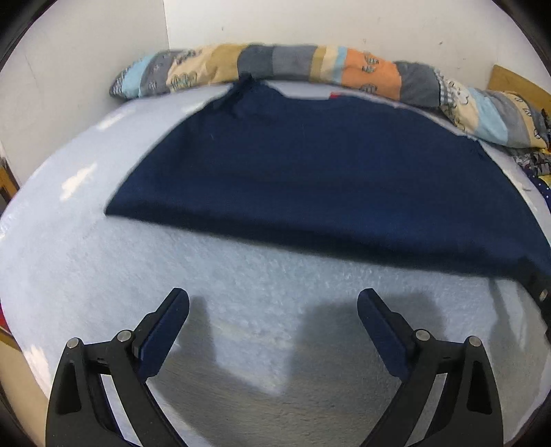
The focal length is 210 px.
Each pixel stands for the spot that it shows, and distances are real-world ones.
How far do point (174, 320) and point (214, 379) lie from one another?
4.1cm

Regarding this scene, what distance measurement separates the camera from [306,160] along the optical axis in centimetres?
18.6

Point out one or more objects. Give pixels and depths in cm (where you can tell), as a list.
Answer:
- large dark navy garment (310, 172)
- pale blue bed (258, 303): 12.3 cm
- long patchwork bolster (310, 67): 44.1 cm

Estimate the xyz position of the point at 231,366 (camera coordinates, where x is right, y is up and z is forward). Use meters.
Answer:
(-0.024, -0.075, 0.098)

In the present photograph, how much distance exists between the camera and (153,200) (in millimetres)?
149

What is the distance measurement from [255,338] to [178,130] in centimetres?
23.5

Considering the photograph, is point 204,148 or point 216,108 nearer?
point 204,148

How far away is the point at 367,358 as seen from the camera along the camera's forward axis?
96mm

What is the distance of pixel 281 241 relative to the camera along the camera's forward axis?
14.6 cm

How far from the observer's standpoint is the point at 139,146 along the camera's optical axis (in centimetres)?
28.2

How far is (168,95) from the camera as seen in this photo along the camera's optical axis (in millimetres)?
538

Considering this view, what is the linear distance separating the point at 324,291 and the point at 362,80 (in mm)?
572

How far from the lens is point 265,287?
0.13 meters

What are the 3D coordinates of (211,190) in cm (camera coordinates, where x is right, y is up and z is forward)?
(-4.8, 3.0, 15.3)

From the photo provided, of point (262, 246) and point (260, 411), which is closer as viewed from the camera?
point (260, 411)

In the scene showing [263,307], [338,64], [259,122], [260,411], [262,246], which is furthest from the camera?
[338,64]

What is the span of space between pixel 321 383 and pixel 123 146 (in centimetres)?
44.2

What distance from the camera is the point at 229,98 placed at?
0.904 feet
